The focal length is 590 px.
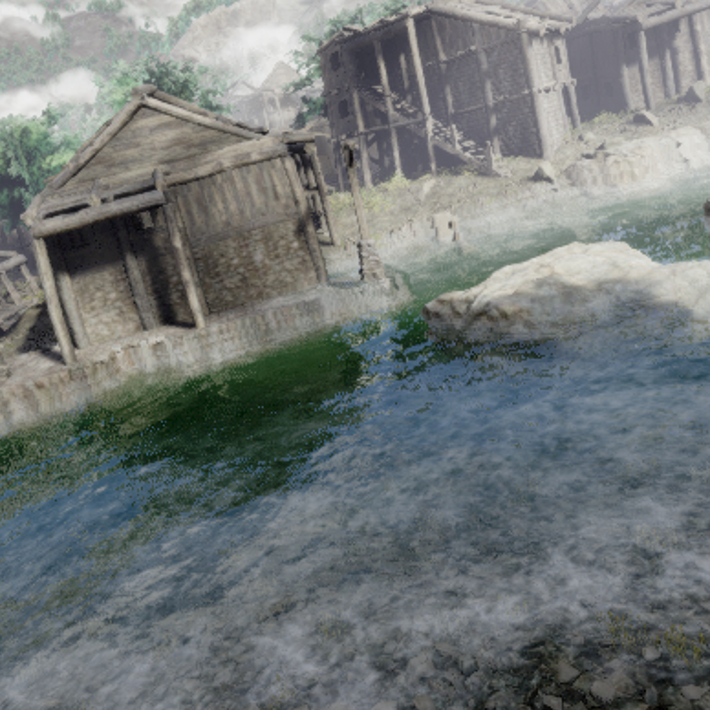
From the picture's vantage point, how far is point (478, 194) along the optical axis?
2962cm

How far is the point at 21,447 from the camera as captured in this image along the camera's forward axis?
56.9 feet

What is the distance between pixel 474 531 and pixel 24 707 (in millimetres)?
6393

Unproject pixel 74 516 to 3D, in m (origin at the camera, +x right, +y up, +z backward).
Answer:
(-6.19, -3.51, -12.59)

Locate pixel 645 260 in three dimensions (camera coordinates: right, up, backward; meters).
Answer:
(7.08, 2.44, -15.39)

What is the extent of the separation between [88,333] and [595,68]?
34.2 meters

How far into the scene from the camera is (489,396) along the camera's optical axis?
44.1 feet

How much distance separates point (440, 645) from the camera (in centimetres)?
685

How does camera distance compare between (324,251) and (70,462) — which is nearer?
(70,462)

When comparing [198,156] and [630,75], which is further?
[630,75]

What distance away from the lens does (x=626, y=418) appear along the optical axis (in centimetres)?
1132

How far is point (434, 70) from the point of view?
32725 millimetres

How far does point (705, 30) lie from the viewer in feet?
116

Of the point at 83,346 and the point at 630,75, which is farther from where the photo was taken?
the point at 630,75

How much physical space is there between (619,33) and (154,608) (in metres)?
38.3

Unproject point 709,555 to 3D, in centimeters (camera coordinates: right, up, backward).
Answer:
(386, -216, -734)

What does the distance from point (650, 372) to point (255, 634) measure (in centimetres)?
937

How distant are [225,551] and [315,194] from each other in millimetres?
22916

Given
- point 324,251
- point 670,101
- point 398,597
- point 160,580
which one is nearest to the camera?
point 398,597

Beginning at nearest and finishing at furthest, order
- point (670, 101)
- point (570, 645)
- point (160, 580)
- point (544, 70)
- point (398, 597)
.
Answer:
point (570, 645) < point (398, 597) < point (160, 580) < point (544, 70) < point (670, 101)

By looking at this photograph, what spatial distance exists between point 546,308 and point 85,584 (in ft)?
36.7

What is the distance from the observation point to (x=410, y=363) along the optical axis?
16315 mm

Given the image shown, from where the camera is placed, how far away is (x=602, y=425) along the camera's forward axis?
11.3 metres
